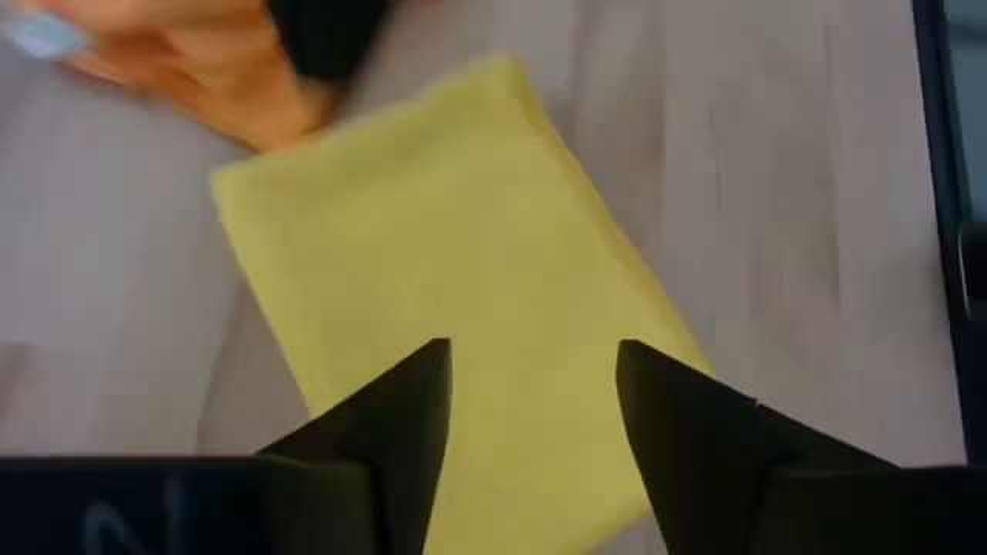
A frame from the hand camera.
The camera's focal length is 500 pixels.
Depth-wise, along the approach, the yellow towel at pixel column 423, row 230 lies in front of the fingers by 10.7 cm.
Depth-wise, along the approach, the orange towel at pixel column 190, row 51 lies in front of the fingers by 13.6 cm.
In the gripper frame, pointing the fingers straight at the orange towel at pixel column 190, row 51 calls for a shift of 14.2 cm to the left and 7.6 cm up.
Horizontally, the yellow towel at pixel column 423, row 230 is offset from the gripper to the left.
